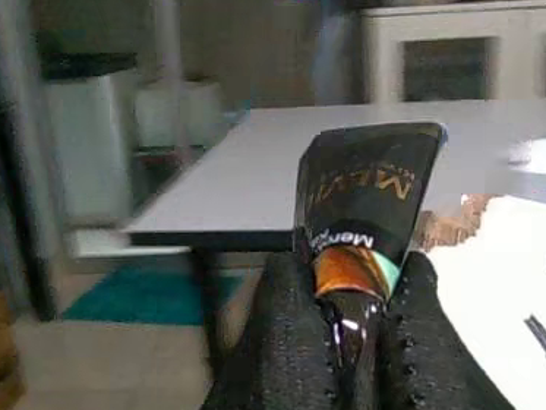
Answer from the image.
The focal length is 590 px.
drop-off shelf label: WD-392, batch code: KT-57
Query: Is the separation between the dark sachet seen at [359, 233] and the camera under 200mm? Reply YES or NO.
Result: YES
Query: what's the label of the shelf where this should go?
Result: the shelf label is WD-392.
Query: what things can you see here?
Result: there's a dark printed packet, black gripper fingers, a pale table, a teal mat on the floor and a white cabinet.
Query: Is pixel [460, 397] or pixel [337, 204] the nearer one?
Result: pixel [460, 397]
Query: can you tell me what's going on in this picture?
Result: a gripper with dark, textured fingers is holding a dark packet with gold and white lettering in front of a pale table. behind it there's a room with a white cabinet and a teal mat on the floor. the background is a bit blurry.
Query: Distance of pixel [365, 261] from the lens?
Result: 88mm
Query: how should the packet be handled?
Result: hold it gently but securely, without squeezing so hard that it bursts or creases.
